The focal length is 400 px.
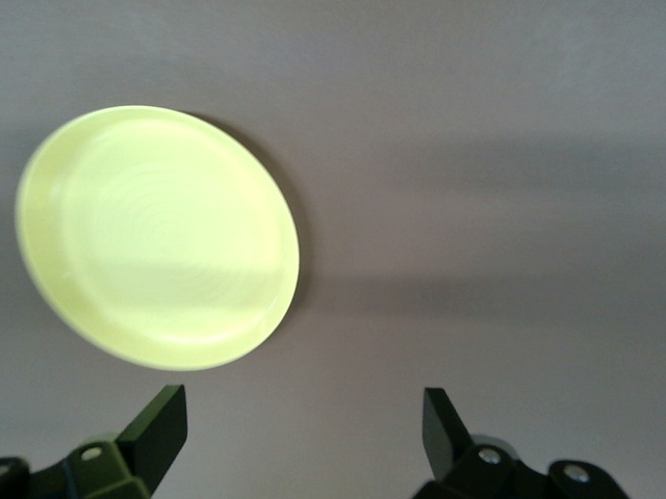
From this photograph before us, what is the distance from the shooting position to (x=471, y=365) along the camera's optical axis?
0.304 m

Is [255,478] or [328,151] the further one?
[255,478]

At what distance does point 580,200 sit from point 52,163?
1.109 ft

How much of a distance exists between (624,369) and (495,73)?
23.9cm

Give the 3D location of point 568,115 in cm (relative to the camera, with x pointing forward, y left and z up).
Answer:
(23.8, -13.9, 8.1)

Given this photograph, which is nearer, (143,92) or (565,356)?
(143,92)

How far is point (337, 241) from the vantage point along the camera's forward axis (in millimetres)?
274

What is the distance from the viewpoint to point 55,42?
23.6 cm

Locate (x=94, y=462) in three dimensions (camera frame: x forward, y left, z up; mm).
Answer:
(102, 62, -54)

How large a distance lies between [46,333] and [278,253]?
0.658ft

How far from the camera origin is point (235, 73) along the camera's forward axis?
0.781 ft

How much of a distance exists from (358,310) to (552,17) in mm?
213

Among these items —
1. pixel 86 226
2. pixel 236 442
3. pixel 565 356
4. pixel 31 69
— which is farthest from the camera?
pixel 236 442

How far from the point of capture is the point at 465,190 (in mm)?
257

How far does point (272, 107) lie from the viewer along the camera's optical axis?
0.244 metres

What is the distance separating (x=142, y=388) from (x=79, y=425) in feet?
0.249

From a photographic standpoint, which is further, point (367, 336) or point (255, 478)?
point (255, 478)

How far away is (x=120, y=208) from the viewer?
0.270m

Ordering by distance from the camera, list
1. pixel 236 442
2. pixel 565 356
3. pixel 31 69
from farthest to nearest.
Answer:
pixel 236 442 → pixel 565 356 → pixel 31 69

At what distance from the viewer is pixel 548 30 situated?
0.223 meters

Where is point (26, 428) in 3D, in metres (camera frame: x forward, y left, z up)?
(0.347, 0.269, -0.155)

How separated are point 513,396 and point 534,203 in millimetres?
155

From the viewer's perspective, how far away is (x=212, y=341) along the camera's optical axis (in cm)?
30.0
